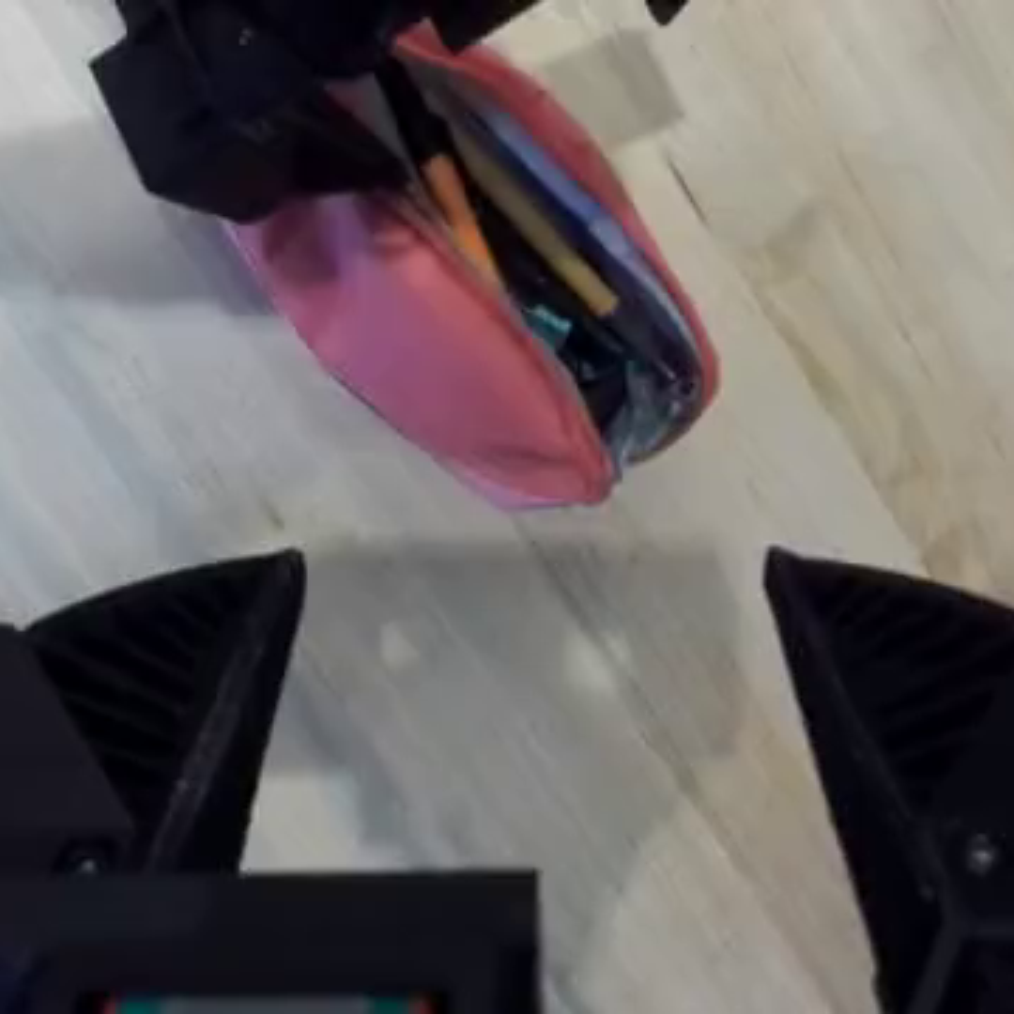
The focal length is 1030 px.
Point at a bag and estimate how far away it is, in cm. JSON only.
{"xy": [539, 376], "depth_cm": 32.9}
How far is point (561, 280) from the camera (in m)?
0.366
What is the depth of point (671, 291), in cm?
33.7
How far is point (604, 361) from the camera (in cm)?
38.0
